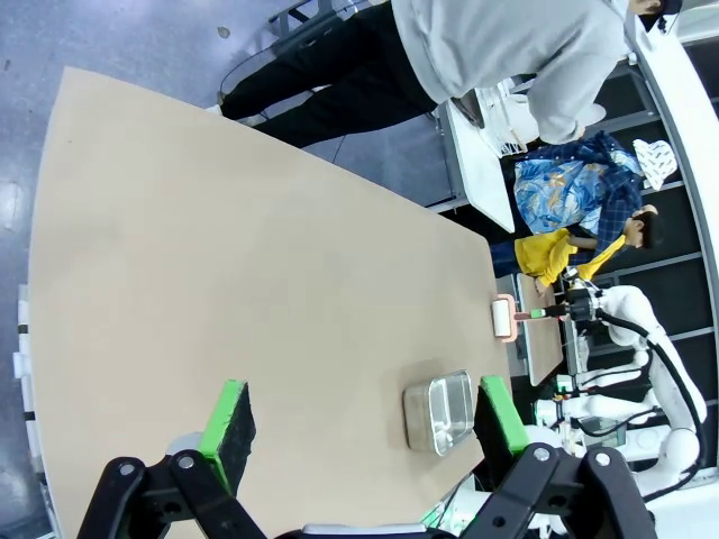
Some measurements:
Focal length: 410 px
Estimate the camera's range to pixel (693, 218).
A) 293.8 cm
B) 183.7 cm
A
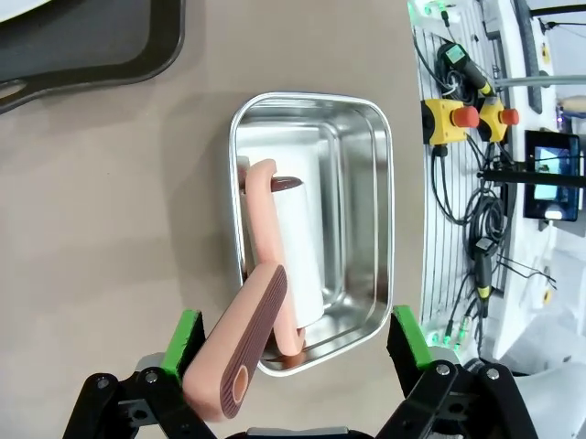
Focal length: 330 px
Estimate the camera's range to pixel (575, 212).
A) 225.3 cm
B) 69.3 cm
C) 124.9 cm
B
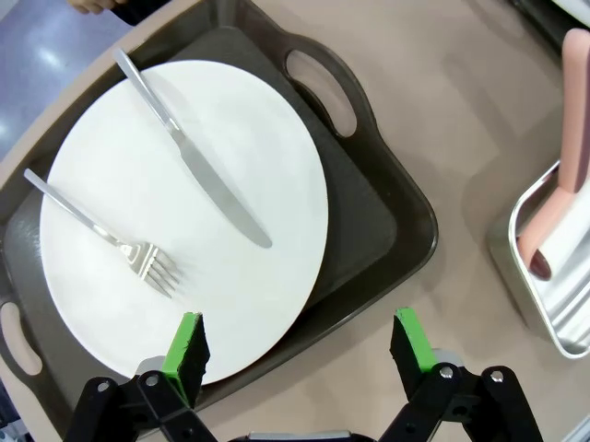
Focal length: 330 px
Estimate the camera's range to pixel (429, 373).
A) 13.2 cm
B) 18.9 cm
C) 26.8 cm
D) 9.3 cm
D
